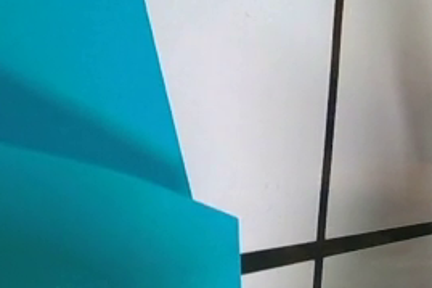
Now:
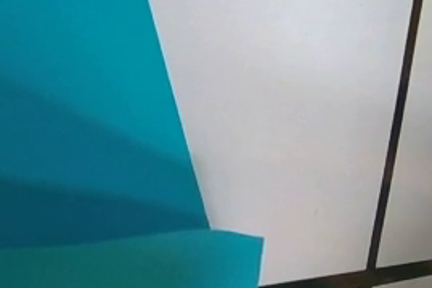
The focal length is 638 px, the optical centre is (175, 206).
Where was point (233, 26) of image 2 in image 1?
[179, 8]
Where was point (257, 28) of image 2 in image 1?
[200, 10]
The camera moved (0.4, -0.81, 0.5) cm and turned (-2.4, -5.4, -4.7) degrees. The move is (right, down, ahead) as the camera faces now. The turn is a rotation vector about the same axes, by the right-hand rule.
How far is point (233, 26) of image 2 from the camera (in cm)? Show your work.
Same point in image 1: (179, 8)
Lens distortion: small
With the camera's turn undone = (179, 8) rotated by (2.4, 5.4, 4.7) degrees = (257, -20)
Disparity in y = -20 - 26 = -46 px
Pixels from centre = -20 - 206 = -226 px
Depth = (focal length · move down - pixels from centre · move ahead) / disparity = (638 · (-0.81) - (-226) · 0.5) / (-46) = (-516.78 - (-113)) / (-46) = -403.78 / (-46) = 8.8 cm
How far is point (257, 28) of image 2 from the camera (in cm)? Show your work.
Same point in image 1: (200, 10)
Lens distortion: small
With the camera's turn undone = (200, 10) rotated by (2.4, 5.4, 4.7) degrees = (279, -16)
Disparity in y = -16 - 28 = -44 px
Pixels from centre = -16 - 206 = -222 px
Depth = (focal length · move down - pixels from centre · move ahead) / disparity = (638 · (-0.81) - (-222) · 0.5) / (-44) = (-516.78 - (-111)) / (-44) = -405.78 / (-44) = 9.2 cm
